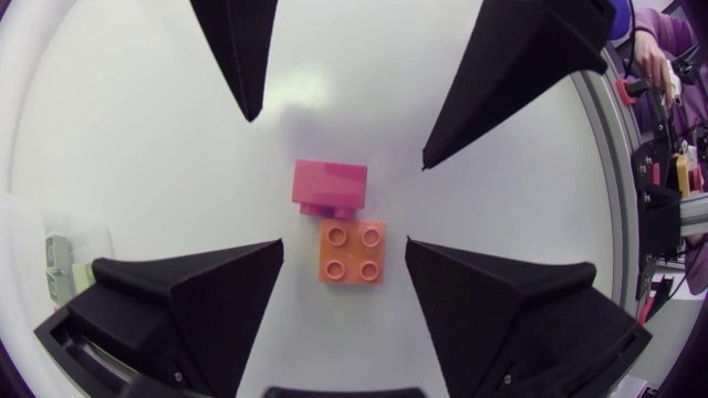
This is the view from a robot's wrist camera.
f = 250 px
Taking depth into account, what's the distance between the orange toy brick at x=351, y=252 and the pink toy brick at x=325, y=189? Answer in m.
0.033 m.
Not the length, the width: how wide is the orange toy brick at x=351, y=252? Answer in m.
0.030 m.
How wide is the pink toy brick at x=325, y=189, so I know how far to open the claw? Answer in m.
0.030 m.
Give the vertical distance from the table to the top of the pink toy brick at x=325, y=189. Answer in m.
0.031 m.
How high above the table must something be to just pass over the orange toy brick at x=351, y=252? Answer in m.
0.022 m.
